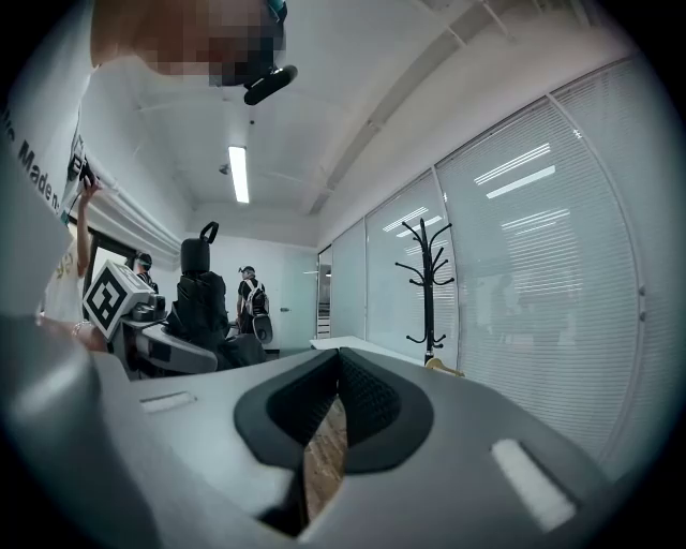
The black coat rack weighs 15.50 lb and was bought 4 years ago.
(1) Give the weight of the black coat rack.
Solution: The black coat rack weighs 15.50 lb.
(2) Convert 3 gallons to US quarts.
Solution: 3 gallons is 12 US quarts.
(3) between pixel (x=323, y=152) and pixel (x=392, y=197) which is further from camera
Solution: Pixel (x=323, y=152)
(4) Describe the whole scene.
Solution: This is a fisheye view from a gripper in a white office-like room, with a glass partition and blinds on the right and a black coat rack in front of it. Several people are on the left and in the background, near a dark chair and a cube with a black-and-white marker pattern. The gripper's dark textured jaws fill the lower middle, with a brown wood-look surface showing between them.
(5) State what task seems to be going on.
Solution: Possibly recording gripper demonstrations in an office
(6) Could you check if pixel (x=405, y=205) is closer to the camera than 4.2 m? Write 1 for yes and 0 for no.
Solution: 1
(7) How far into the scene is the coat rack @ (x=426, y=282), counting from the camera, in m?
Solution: About 1.0 m
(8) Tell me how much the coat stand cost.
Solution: The photo doesn't show what the coat stand cost, so I can't tell.
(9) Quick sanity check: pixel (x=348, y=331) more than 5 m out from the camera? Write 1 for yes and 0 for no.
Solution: 0
